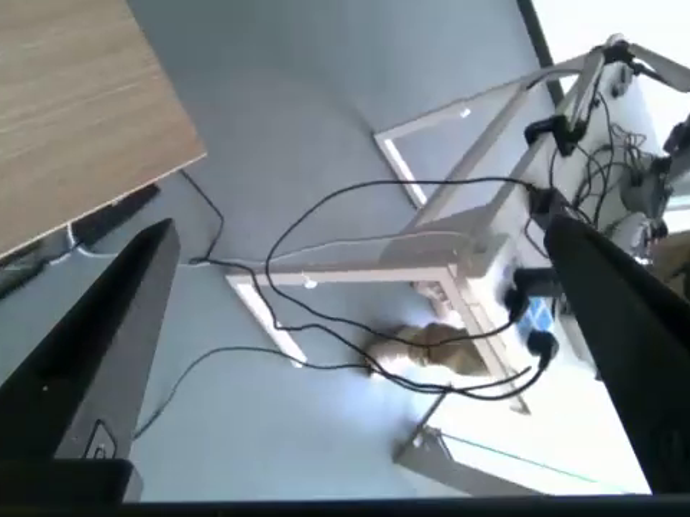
(1) camera to the spot at (76,333) distance pls
[centimeters]
Solution: Estimated at 8.2 cm.
(2) Kindly provide the distance between the spot at (611,352) and the spot at (86,478). [centimeters]
Solution: 9.8 cm or so.
(3) Out of the spot at (86,478) and the spot at (677,457), which is closer in?
Solution: The spot at (86,478), it seems.
(4) How much distance separates the camera from the spot at (94,306)? [centimeters]
Solution: Roughly 8.9 cm from the viewpoint.
(5) Is the spot at (115,389) in excess of 4 cm from the lens?
Solution: Yes.
